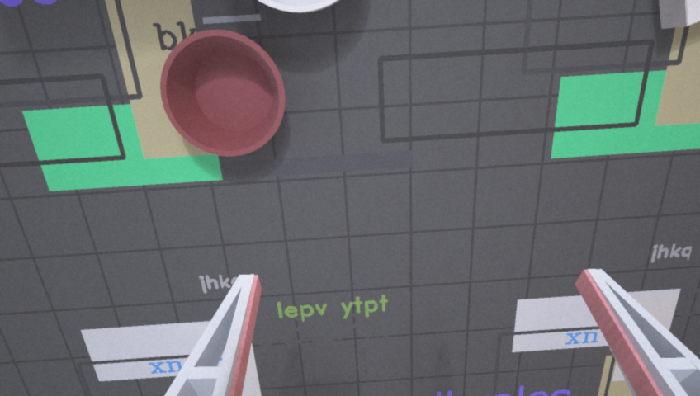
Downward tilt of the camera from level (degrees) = 70
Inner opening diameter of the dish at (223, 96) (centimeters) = 5.7
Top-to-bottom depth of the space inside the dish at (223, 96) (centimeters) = 2.2
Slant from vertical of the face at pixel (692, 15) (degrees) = 90
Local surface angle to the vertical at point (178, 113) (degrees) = 16
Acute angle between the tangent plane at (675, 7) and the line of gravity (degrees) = 0
